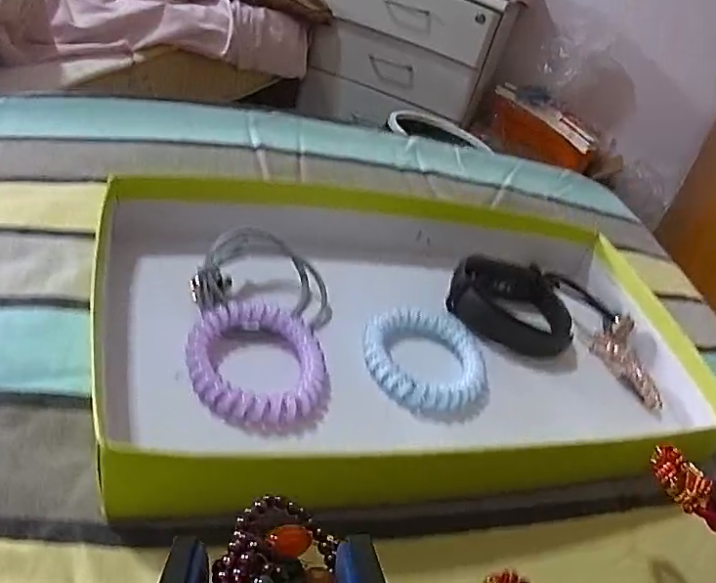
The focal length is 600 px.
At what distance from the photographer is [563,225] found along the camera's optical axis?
0.34 meters

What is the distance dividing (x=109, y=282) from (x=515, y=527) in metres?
0.18

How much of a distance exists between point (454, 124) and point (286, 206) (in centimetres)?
112.3

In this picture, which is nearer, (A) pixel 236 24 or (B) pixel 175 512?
(B) pixel 175 512

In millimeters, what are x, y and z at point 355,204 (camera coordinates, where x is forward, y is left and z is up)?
(294, 1, 42)

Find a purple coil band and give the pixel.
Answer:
(256, 367)

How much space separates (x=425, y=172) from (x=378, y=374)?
0.722 feet

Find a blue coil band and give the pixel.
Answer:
(425, 362)

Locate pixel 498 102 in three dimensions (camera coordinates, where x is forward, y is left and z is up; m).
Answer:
(1.459, -0.364, 0.489)

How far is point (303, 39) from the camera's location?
125.5cm

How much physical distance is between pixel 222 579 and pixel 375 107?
53.26 inches

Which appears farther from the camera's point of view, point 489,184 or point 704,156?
point 704,156

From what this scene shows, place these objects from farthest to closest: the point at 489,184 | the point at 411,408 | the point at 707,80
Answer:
the point at 707,80 > the point at 489,184 > the point at 411,408

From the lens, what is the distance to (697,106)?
4.806 feet

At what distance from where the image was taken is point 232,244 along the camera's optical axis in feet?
0.90

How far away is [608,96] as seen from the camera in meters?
1.55

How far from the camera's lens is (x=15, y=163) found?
291 millimetres

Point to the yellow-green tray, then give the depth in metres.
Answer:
(381, 477), 0.172 metres

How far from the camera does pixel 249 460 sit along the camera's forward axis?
149 millimetres

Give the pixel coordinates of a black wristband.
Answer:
(508, 306)

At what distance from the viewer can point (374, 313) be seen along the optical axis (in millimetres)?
266

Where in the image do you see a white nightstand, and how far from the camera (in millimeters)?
(410, 27), 1230 millimeters
